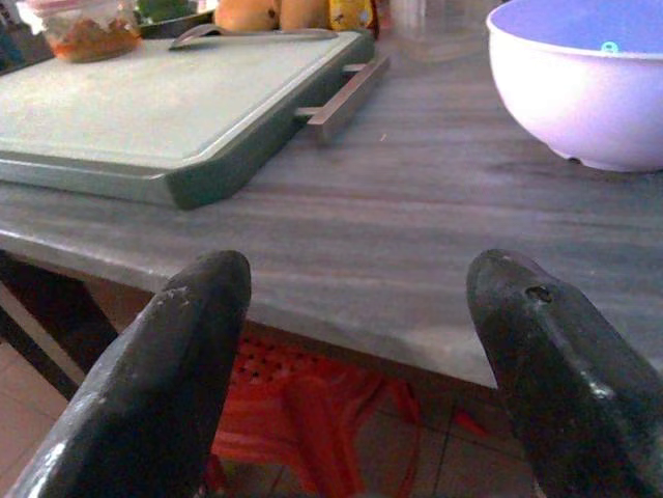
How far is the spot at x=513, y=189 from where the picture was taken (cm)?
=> 20.2 centimetres from the camera.
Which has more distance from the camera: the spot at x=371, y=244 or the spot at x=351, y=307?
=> The spot at x=371, y=244 is further.
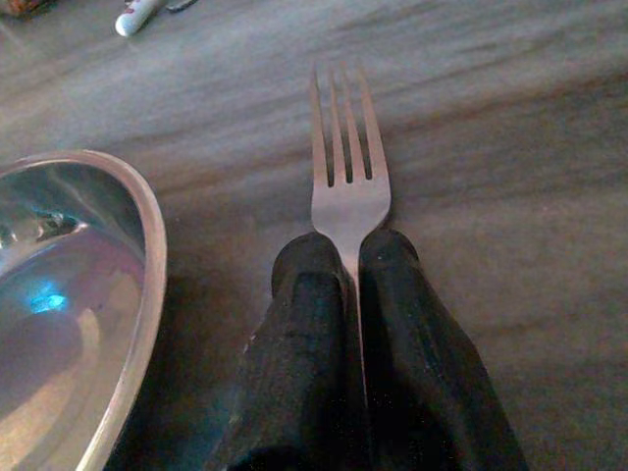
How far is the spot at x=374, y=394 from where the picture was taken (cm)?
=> 7.1 centimetres from the camera.
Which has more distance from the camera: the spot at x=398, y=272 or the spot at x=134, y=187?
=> The spot at x=134, y=187 is further.
